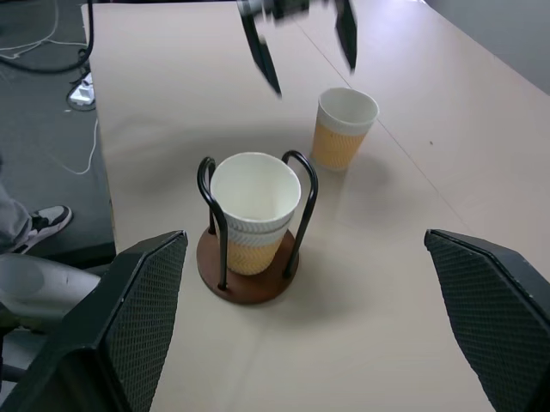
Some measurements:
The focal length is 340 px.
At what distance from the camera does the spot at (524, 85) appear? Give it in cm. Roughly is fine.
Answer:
I'd estimate 66 cm.
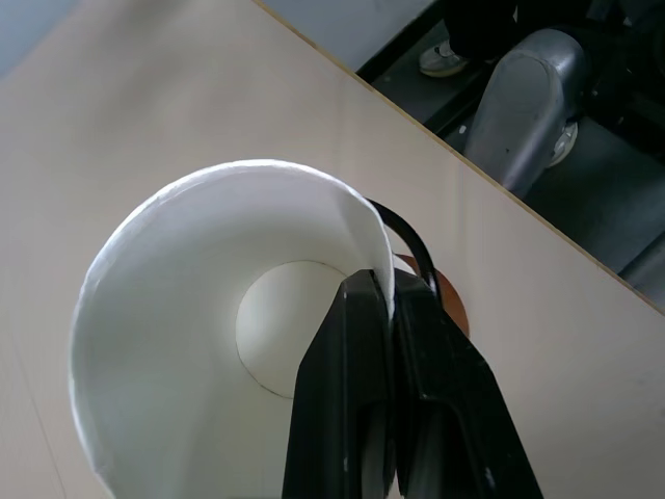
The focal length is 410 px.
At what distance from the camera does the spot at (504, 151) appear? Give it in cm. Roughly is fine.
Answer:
I'd estimate 39 cm.
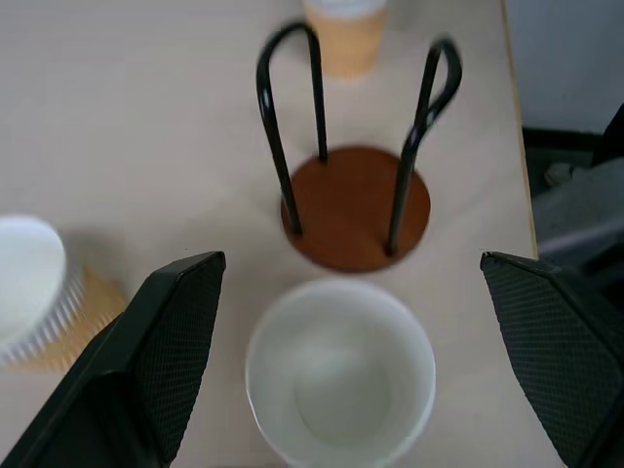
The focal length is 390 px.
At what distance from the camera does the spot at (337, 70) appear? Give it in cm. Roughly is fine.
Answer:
I'd estimate 33 cm.
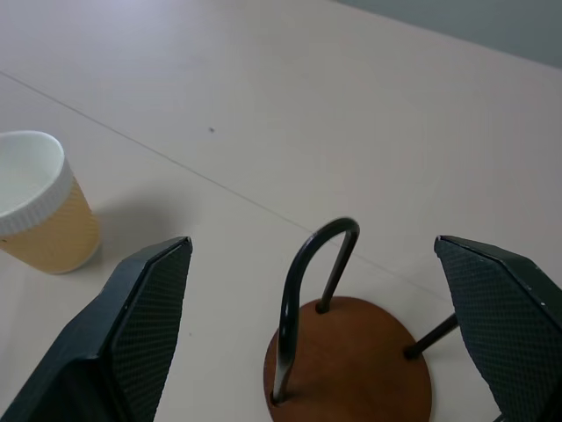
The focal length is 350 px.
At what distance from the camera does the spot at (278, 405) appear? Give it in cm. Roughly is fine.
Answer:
I'd estimate 20 cm.
